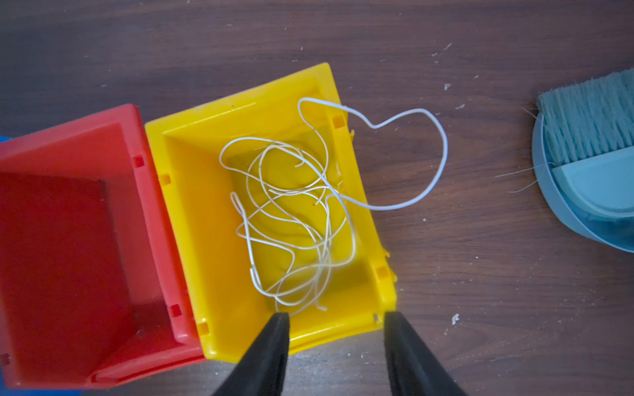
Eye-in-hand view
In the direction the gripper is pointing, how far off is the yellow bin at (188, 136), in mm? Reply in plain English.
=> Measured along the approach axis, the fingertips are short of the yellow bin at (188, 136) by 88 mm.
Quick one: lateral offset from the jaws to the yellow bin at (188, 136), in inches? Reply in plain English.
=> The side-to-side move that centers the gripper on the yellow bin at (188, 136) is 3.7 in to the left.
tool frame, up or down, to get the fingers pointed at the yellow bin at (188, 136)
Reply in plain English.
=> In the end effector's frame, the vertical direction toward the yellow bin at (188, 136) is up.
